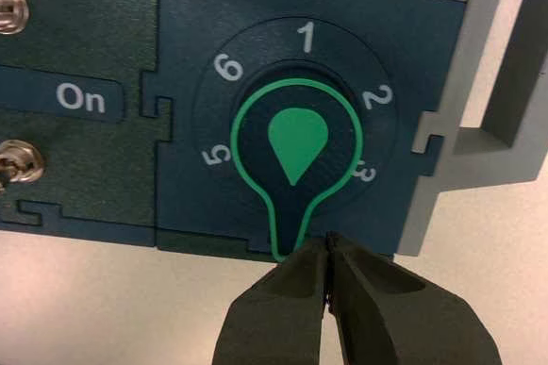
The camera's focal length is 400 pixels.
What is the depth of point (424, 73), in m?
0.139
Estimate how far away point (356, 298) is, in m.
0.098
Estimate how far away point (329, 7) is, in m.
0.130
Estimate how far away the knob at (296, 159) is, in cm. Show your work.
Real size ≈ 4.1 cm
Endpoints: (245, 181), (363, 132)
Apparent size = sqrt((363 - 245)^2 + (181 - 132)^2) = 128 px
Distance from the camera = focal length * real size / apparent size = 400 * 4.1 / 128 = 12.8 cm
